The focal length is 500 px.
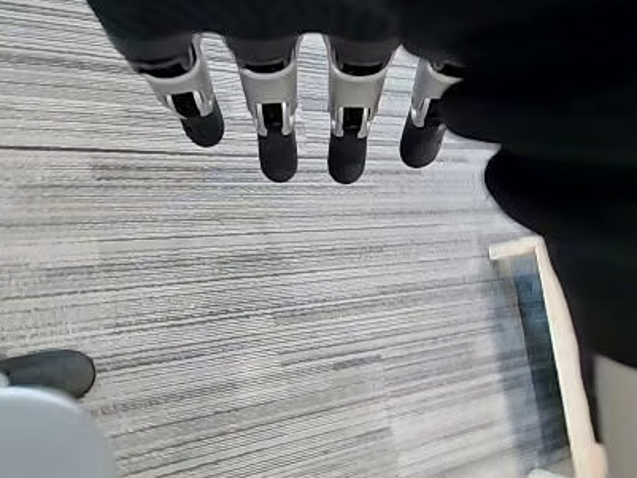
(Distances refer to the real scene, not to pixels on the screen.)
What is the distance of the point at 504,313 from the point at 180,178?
0.547 m

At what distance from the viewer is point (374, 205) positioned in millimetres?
752

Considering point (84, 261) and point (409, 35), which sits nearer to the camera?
point (409, 35)

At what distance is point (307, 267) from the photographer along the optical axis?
692mm

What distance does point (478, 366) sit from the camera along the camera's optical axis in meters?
0.775

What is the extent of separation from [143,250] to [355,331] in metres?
0.304

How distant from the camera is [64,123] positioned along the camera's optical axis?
1.962ft

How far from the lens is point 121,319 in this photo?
0.589m

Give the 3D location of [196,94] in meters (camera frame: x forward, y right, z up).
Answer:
(0.152, -0.037, 0.044)

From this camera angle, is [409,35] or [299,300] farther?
[299,300]

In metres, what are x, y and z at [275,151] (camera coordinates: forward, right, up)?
(0.181, -0.016, 0.032)

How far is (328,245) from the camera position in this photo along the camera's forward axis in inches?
28.01

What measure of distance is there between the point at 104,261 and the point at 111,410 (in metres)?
0.170

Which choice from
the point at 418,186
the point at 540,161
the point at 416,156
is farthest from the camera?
the point at 418,186

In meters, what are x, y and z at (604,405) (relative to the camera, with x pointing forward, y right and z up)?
(0.075, 0.044, -0.025)

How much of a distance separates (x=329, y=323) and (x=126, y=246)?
28.3 cm

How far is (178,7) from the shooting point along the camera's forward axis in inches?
3.25

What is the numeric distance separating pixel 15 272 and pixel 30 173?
0.370 feet

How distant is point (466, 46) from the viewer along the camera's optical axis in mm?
65

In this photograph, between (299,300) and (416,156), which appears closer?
(416,156)

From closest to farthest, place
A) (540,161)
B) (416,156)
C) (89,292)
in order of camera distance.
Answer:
(540,161)
(416,156)
(89,292)

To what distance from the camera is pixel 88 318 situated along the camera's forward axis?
1.892 feet

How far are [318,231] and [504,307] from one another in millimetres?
345
